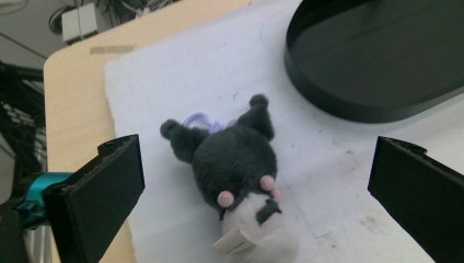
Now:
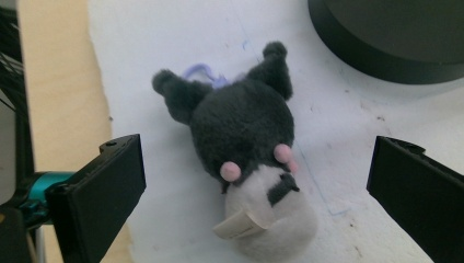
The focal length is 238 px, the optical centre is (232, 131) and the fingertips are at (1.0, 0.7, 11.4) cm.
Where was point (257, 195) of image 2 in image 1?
[248, 216]
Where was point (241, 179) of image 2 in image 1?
[234, 204]
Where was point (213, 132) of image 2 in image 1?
[211, 167]
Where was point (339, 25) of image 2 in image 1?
[308, 80]
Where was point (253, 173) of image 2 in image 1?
[244, 200]
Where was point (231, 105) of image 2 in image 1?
[224, 146]
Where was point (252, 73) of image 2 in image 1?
[240, 120]
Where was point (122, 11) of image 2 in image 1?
[133, 72]
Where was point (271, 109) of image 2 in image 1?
[257, 147]
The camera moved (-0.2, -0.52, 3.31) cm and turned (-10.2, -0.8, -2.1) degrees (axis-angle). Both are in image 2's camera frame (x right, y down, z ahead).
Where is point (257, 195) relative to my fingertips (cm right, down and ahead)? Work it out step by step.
Same point in image 1: (248, 216)
Lens distortion: small
With the camera's turn undone = (248, 216) rotated by (10.2, 0.8, 2.1) degrees = (248, 171)
Shift in y = 171 - 195 = -24 px
Pixels from centre = 171 - 131 = 40 px
Depth = (focal length · move down - pixels from centre · move ahead) / shift = (238 · (-0.52) - 40 · 3.31) / (-24) = (-123.76 - 132.4) / (-24) = -256.16 / (-24) = 10.7 cm
Right of the camera = (x - centre x) · depth / focal length = (257 - 232) · 10.7 / 238 = 1.1 cm
Down from the camera = (y - centre y) · depth / focal length = (195 - 131) · 10.7 / 238 = 2.9 cm
From the fingertips = (right, down, depth) - fingertips = (1.1, 2.9, 10.7) - (1.0, 0.7, 11.4) = (0.1, 2.2, -0.7) cm
Is that point where the fingertips would close? no
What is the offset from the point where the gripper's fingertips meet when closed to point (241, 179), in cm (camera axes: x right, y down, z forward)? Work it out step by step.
Same point in image 1: (234, 204)
Lens distortion: small
With the camera's turn undone = (234, 204) rotated by (10.2, 0.8, 2.1) degrees = (235, 160)
Shift in y = 160 - 179 = -19 px
Pixels from centre = 160 - 131 = 29 px
Depth = (focal length · move down - pixels from centre · move ahead) / shift = (238 · (-0.52) - 29 · 3.31) / (-19) = (-123.76 - 95.99) / (-19) = -219.75 / (-19) = 11.6 cm
Right of the camera = (x - centre x) · depth / focal length = (241 - 232) · 11.6 / 238 = 0.4 cm
Down from the camera = (y - centre y) · depth / focal length = (179 - 131) · 11.6 / 238 = 2.3 cm
From the fingertips = (right, down, depth) - fingertips = (0.4, 2.3, 11.6) - (1.0, 0.7, 11.4) = (-0.6, 1.6, 0.2) cm
Is that point where the fingertips would close? maybe
